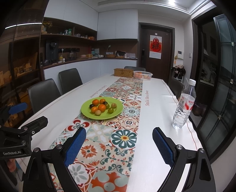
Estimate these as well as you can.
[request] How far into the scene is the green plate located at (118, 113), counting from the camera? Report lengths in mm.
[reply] approximately 419 mm
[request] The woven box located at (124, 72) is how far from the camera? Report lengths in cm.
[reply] approximately 117.7 cm
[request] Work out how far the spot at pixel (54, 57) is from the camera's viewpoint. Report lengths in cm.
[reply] approximately 113.8 cm
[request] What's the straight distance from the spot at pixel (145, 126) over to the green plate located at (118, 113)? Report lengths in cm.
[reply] approximately 13.7 cm
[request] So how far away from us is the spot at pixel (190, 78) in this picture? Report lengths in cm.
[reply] approximately 146.5 cm
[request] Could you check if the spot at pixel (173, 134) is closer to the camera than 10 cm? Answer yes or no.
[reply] no
